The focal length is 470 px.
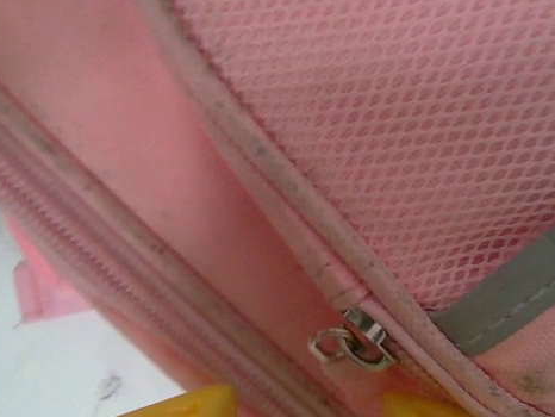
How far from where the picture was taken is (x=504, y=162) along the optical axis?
7.8 cm

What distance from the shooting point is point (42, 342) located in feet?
0.701

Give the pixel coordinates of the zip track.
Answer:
[105, 238]

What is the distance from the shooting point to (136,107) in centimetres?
9.4

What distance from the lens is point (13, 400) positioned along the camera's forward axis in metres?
0.216

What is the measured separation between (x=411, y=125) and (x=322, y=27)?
0.078 feet

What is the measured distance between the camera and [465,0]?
0.250 ft

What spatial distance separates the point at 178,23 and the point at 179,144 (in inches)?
0.88

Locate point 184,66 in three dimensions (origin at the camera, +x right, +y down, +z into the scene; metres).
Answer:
(-0.017, -0.026, 0.088)

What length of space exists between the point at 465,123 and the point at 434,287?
0.101 feet

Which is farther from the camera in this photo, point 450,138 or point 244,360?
point 244,360

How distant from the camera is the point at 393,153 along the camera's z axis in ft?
0.275

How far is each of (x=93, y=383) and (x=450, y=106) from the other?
19.2cm

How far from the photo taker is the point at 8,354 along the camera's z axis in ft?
0.717

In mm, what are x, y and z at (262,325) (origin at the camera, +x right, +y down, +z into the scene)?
(-3, 26, 102)

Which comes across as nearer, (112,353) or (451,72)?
(451,72)

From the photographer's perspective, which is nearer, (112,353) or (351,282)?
(351,282)

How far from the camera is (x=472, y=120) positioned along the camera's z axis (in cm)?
7.8
